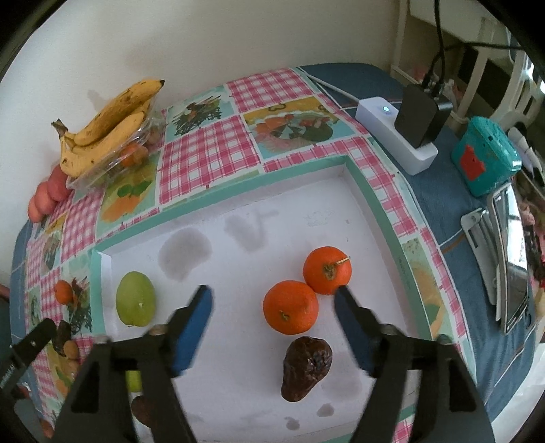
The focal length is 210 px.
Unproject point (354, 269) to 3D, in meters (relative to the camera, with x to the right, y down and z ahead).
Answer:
(0.069, 0.029, 0.162)

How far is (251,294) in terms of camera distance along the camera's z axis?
16.6 centimetres

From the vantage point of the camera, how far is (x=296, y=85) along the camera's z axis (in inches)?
10.96

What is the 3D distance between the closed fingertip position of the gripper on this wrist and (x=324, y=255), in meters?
0.044

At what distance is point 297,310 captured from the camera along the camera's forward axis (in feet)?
0.413

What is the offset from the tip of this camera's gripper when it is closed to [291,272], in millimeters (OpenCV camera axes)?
(15, -5, 39)

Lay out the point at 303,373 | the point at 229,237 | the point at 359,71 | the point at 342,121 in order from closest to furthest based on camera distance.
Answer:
1. the point at 303,373
2. the point at 229,237
3. the point at 342,121
4. the point at 359,71

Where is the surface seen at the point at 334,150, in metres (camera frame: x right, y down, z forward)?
(0.067, -0.089, 0.204)

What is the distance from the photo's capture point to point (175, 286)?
0.176m

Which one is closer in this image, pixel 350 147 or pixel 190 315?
pixel 190 315

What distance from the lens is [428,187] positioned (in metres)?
0.186

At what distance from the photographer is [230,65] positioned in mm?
284

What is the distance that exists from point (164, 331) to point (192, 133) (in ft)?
0.918

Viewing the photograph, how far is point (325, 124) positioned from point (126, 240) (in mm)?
265

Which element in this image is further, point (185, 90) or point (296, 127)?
point (185, 90)

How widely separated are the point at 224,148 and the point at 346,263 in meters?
0.185

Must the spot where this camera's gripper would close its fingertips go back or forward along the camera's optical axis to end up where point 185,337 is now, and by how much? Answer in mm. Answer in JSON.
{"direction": "back", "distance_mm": 58}

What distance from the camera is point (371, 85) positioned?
27.2 centimetres

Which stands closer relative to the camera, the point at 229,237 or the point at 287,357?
the point at 287,357

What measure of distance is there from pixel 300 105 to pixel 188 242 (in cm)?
23.8

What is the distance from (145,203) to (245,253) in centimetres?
14.5

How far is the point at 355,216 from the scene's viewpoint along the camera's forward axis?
7.01 inches

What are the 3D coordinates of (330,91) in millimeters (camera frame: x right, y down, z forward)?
(94, -227, 265)

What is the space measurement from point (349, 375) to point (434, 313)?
0.316 ft

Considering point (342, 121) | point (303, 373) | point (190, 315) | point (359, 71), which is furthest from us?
point (359, 71)

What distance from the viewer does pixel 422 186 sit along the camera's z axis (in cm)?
18.7

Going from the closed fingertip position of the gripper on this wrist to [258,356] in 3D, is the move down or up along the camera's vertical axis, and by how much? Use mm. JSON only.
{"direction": "down", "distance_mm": 61}
